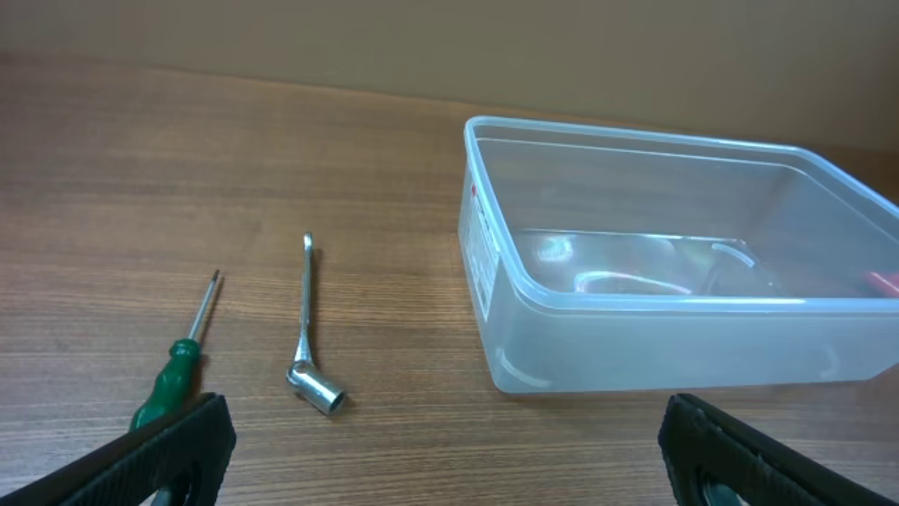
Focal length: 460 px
Want the container at (681, 259) farther from the image centre? Push it from which side, left or right?
left
To back away from the screwdriver at (173, 380), should the gripper move toward the left or right side of the image?
right
